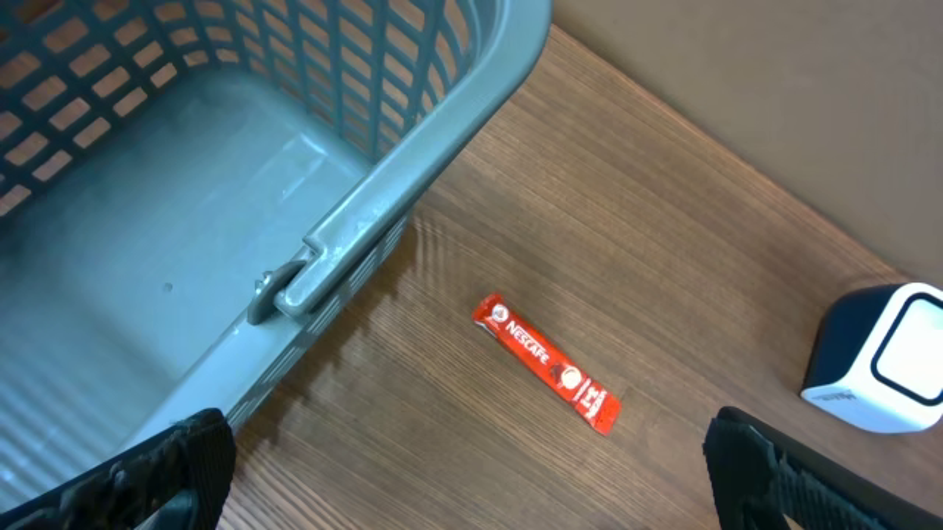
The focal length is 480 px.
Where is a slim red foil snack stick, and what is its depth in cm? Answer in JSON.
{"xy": [597, 405], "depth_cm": 42.0}
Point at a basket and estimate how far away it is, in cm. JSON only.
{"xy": [233, 131], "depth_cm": 41.6}
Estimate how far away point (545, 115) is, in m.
0.497
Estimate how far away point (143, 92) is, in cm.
39.2
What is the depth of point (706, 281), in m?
0.474
